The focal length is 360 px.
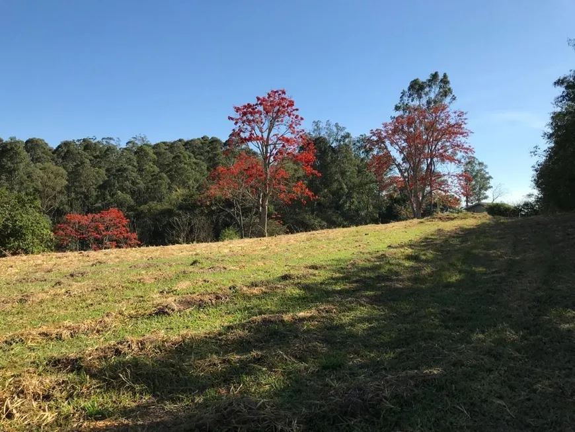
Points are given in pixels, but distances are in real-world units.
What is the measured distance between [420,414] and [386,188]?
25906 mm

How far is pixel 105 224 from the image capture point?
75.6ft

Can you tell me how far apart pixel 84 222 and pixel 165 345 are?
22327mm

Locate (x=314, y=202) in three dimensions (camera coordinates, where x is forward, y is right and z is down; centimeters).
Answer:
(3347, 252, -121)

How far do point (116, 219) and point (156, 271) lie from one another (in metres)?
18.1

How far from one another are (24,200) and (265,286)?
48.9 ft

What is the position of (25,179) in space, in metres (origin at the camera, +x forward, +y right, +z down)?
(30.44, -21.89, -3.04)

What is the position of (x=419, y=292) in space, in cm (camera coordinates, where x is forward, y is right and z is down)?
(552, 200, 116)

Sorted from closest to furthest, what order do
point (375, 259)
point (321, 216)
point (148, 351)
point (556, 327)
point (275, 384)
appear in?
point (275, 384) < point (148, 351) < point (556, 327) < point (375, 259) < point (321, 216)

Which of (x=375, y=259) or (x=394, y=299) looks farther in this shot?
(x=375, y=259)

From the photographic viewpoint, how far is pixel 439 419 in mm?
2344

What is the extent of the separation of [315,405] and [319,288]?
3340mm

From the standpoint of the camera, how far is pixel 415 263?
7871mm

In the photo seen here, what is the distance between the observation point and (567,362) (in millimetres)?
3131

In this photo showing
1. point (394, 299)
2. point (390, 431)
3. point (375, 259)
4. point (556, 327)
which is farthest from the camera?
point (375, 259)

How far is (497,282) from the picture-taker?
6.10m

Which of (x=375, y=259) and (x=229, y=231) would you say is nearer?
(x=375, y=259)

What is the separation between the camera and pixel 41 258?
995cm

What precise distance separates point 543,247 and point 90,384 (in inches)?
436

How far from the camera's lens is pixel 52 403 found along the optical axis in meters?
2.50

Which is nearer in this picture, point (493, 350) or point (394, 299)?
point (493, 350)

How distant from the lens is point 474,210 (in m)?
52.9

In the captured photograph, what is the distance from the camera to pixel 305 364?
3.10 metres
